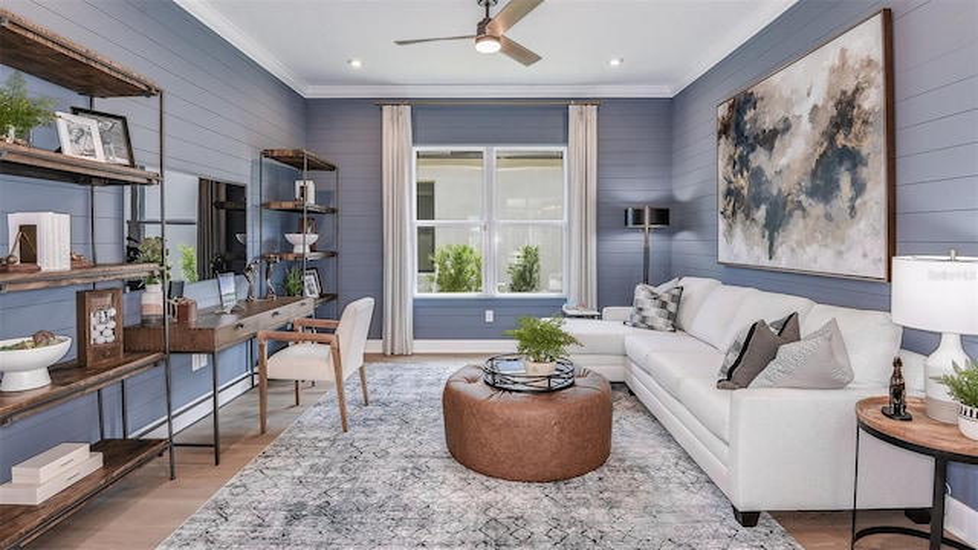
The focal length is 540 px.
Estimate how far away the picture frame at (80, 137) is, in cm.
243.9
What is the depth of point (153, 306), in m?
3.066
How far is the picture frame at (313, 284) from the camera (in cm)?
546.5
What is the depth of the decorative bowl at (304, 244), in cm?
515.2
